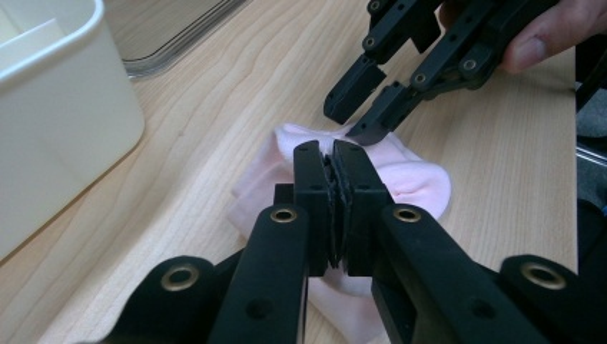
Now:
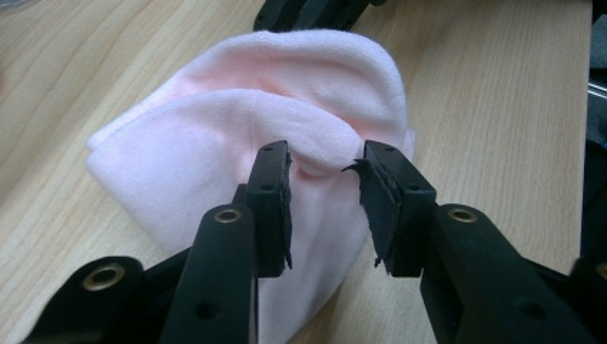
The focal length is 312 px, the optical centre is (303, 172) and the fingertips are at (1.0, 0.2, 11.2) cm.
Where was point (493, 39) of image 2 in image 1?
[502, 117]
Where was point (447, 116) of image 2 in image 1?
[472, 172]
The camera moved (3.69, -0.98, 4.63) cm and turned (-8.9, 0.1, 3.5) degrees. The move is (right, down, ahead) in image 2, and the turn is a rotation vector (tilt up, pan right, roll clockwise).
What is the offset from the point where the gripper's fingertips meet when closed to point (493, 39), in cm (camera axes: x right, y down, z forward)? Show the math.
In image 1: (502, 117)
Lens distortion: small, but the parallax is too slight for a reliable depth
Estimated depth ≈ 16.7 cm
Right of the camera ≈ 10.3 cm
Down from the camera ≈ -7.2 cm
Offset = (right, down, depth) − fingertips = (10.3, -7.2, 16.7) − (1.0, 0.2, 11.2) = (9.3, -7.4, 5.5) cm
Between the fingers? no
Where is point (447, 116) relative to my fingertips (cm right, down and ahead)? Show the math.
In image 1: (472, 172)
Lens distortion: small
With the camera's turn undone = (472, 172) rotated by (8.9, -0.1, -3.5) degrees = (472, 113)
Disparity in x = 472 − 447 = 25 px
Pixels from centre = 472 − 303 = 169 px
Depth = (focal length × move right − pixels from centre × move ahead) ÷ disparity = (312 × 3.69 − 169 × 4.63) ÷ 25 = (1151.28 − 782.47) ÷ 25 = 368.81 ÷ 25 = 14.8 cm
Right of the camera = (x − centre x) × depth ÷ focal length = (447 − 303) × 14.8 ÷ 312 = 6.8 cm
Down from the camera = (y − centre y) × depth ÷ focal length = (116 − 172) × 14.8 ÷ 312 = -2.7 cm
Offset = (right, down, depth) − fingertips = (6.8, -2.7, 14.8) − (1.0, 0.2, 11.2) = (5.8, -2.9, 3.6) cm
Between the fingers? no
